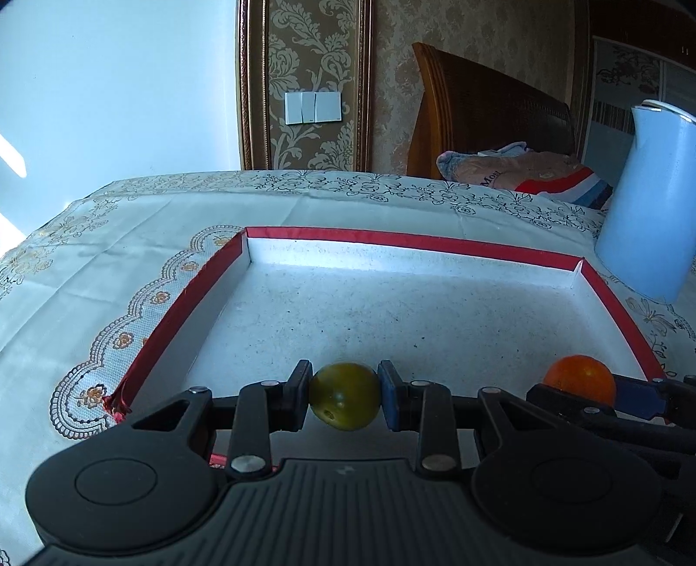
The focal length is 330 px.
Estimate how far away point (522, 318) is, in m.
0.23
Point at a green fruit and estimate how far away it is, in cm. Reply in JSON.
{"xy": [344, 392], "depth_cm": 13.3}
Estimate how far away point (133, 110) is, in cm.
57.9
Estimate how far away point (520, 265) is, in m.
0.26
